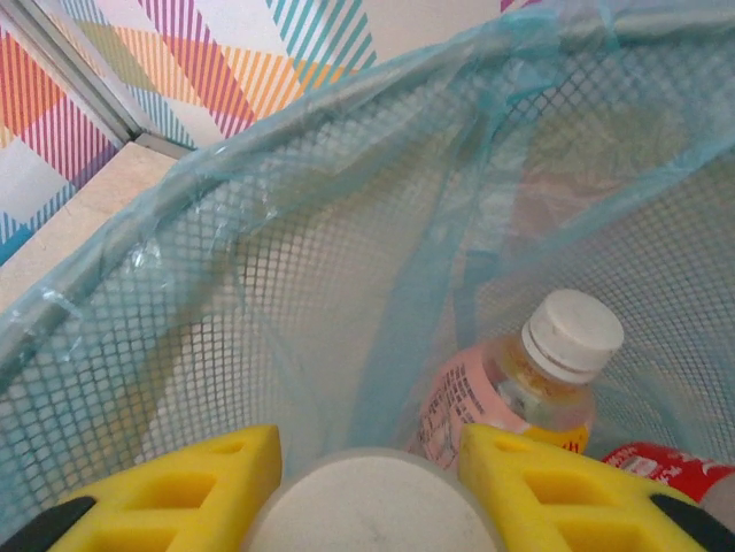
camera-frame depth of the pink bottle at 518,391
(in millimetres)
About 172mm
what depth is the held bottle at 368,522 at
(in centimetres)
About 6.4cm
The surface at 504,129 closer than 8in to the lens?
Yes
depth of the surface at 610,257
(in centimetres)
About 14.1cm
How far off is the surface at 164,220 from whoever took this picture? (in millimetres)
About 106mm
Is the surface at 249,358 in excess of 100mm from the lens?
Yes
